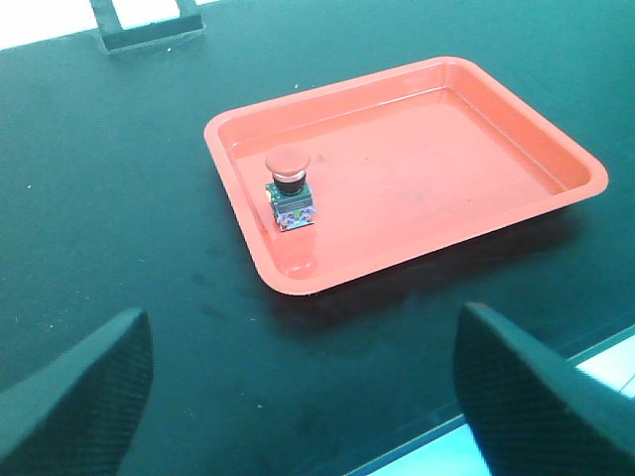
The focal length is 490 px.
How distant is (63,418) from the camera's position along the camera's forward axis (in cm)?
7.7

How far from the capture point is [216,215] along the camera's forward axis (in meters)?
0.48

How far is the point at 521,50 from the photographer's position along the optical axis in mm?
666

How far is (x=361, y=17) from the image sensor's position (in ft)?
2.50

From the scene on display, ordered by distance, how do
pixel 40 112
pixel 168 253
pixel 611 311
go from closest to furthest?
pixel 611 311, pixel 168 253, pixel 40 112

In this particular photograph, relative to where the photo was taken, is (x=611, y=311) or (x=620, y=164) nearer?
(x=611, y=311)

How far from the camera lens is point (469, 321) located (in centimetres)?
11.0

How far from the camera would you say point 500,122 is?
0.54m

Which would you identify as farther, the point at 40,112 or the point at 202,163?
the point at 40,112

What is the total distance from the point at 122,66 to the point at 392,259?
50.7 cm

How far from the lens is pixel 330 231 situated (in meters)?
0.46

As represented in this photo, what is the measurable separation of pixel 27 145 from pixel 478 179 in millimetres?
508

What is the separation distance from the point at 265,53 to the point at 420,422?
1.774 feet

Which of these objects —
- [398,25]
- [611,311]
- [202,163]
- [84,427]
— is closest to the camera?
[84,427]

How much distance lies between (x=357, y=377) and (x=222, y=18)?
0.63m

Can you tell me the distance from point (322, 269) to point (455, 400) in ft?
0.48

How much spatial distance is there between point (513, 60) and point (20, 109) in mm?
641

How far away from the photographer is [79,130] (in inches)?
23.33

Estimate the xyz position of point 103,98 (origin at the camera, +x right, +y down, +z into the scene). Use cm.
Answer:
(-26.5, -15.4, 63.8)

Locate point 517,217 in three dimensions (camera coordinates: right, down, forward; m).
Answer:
(0.176, 0.000, 0.417)

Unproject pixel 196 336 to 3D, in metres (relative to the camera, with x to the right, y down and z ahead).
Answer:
(-0.088, 0.094, 0.390)

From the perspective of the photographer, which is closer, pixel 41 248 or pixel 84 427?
pixel 84 427

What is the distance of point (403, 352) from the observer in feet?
1.22
